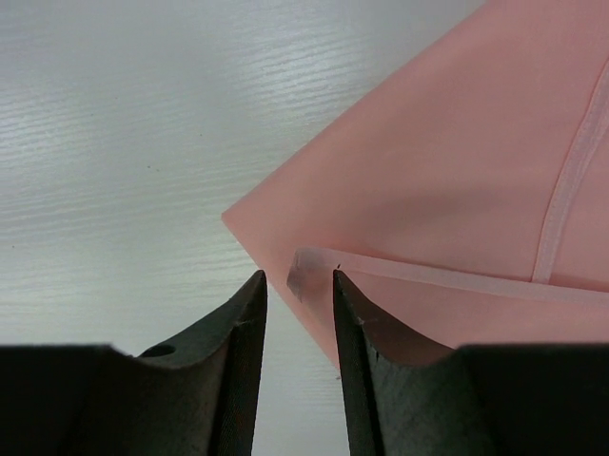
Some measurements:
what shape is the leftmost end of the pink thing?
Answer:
It comes to a pointed corner.
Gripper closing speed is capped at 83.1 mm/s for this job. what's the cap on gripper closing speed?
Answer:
The closing speed is capped at 83.1 mm/s.
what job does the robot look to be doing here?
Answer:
handling or folding a pink cloth
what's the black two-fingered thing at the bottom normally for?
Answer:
It's normally used to grip and hold objects.
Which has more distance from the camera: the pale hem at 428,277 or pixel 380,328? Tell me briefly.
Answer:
The pale hem at 428,277 is more distant.
